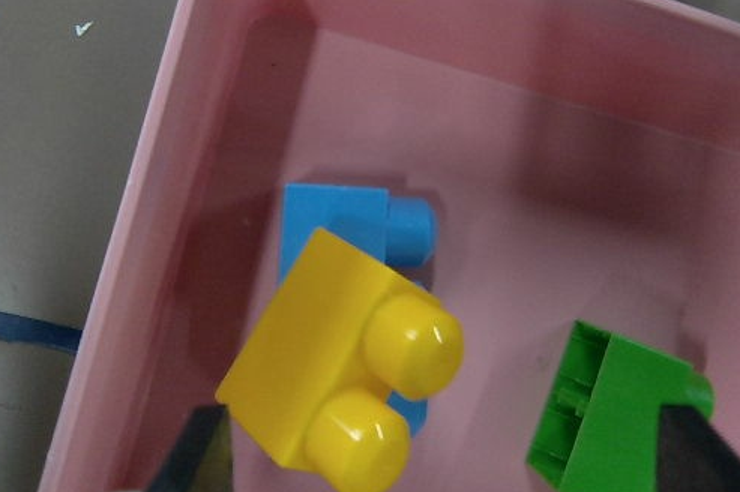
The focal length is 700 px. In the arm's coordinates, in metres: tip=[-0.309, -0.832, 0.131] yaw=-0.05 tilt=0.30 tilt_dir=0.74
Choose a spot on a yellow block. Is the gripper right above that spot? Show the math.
Yellow block: pixel (347, 333)
Spot straight below the gripper: (416, 384)
Error right in the image ≈ -0.017 m
Error up in the image ≈ 0.012 m
Image right, in the arm's axes = (cos(yaw), sin(yaw)) = (cos(-0.05), sin(-0.05)) = (0.999, -0.050)
Image up, in the arm's axes = (-sin(yaw), cos(yaw)) = (0.050, 0.999)
Move = error right × image right + error up × image up = -0.017 × (0.999, -0.050) + 0.012 × (0.050, 0.999) = (-0.016, 0.013) m
Goal = tip + move = (-0.309, -0.832) + (-0.016, 0.013) = (-0.325, -0.819) m
Distance to move = √((-0.016)² + 0.013²) = 0.021 m
Lined up (within 0.02 m)? 0.021 ≥ 0.02, so no
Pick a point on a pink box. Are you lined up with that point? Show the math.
Pink box: pixel (640, 165)
Spot straight below the gripper: (416, 384)
Error right in the image ≈ 0.126 m
Error up in the image ≈ 0.069 m
Image right, in the arm's axes = (cos(yaw), sin(yaw)) = (cos(-0.05), sin(-0.05)) = (0.999, -0.050)
Image up, in the arm's axes = (-sin(yaw), cos(yaw)) = (0.050, 0.999)
Move = error right × image right + error up × image up = 0.126 × (0.999, -0.050) + 0.069 × (0.050, 0.999) = (0.129, 0.063) m
Goal = tip + move = (-0.309, -0.832) + (0.129, 0.063) = (-0.180, -0.769) m
Distance to move = √(0.129² + 0.063²) = 0.144 m
Lined up (within 0.02 m)? 0.144 ≥ 0.02, so no
